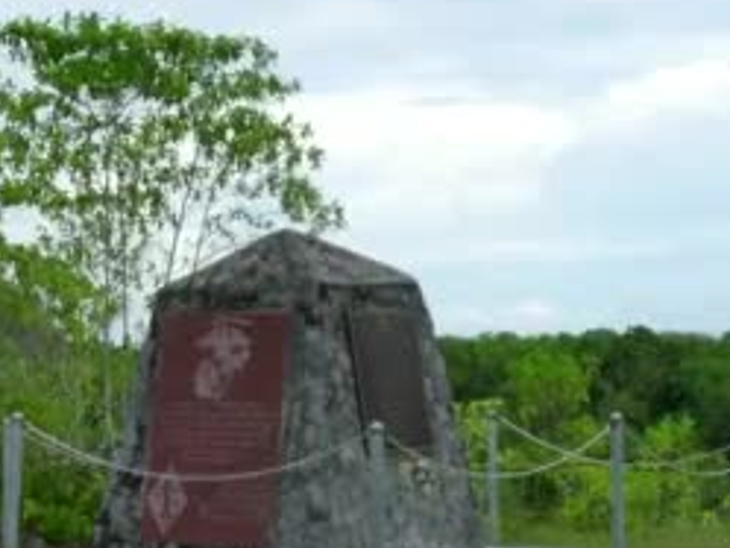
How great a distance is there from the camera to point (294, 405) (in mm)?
13095

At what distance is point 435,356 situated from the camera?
47.4ft

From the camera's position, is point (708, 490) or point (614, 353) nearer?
point (708, 490)

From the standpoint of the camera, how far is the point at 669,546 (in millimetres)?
17744

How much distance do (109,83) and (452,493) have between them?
565cm

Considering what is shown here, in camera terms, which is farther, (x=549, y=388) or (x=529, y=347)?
(x=529, y=347)

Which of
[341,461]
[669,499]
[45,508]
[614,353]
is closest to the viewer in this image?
[341,461]

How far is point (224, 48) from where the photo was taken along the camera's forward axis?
18421mm

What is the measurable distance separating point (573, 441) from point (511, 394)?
9.63 feet

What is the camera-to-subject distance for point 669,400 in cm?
3283

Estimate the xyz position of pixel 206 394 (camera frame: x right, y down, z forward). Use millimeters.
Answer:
(-1009, 767, 13426)

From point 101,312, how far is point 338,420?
5.93 meters

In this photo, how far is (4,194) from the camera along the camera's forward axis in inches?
719

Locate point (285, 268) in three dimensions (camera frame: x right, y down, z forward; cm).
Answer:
(-50, -4, 1342)

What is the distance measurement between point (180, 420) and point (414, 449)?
1.57 m

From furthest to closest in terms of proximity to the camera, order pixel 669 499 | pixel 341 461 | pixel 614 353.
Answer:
pixel 614 353 > pixel 669 499 > pixel 341 461

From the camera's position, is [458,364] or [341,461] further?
[458,364]

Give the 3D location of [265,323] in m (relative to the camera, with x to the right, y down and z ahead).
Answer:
(-0.63, 0.32, 13.32)

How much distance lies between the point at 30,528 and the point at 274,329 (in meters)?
5.11

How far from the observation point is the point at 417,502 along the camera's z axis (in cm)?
1370

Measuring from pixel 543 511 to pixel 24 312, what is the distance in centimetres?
619

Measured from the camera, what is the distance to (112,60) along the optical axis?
59.2 ft

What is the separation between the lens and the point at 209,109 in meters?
18.4
